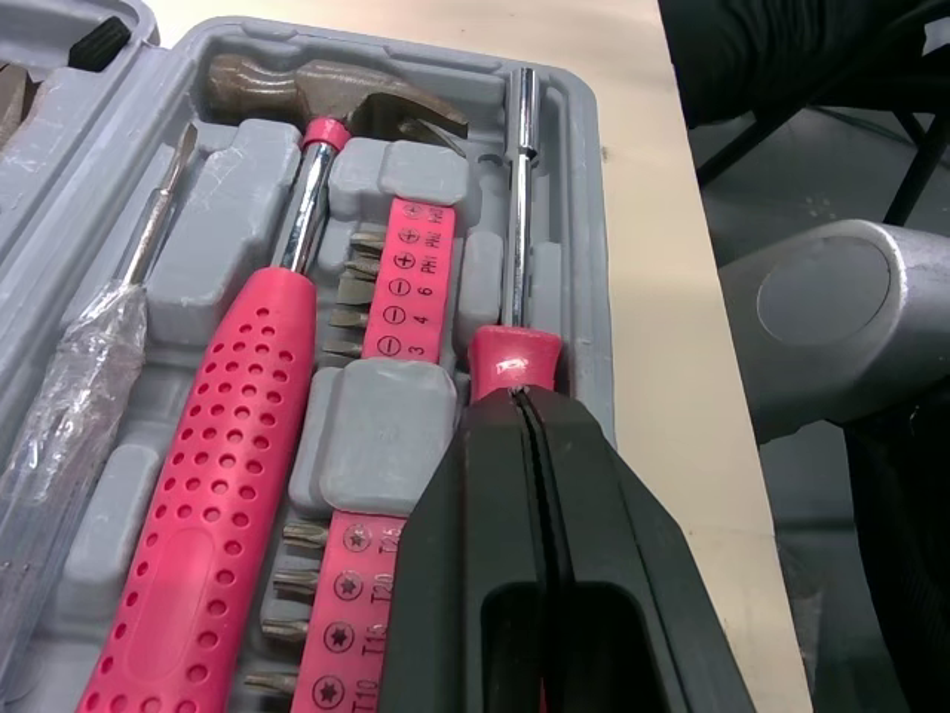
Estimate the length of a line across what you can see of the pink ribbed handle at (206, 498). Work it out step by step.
True size ≈ 2.0 cm
Endpoints: (159, 482), (272, 521)
Apparent size = √((272 - 159)² + (521 - 482)²) = 120 px
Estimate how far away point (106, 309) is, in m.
0.11
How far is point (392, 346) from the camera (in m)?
0.12
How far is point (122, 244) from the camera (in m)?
0.12
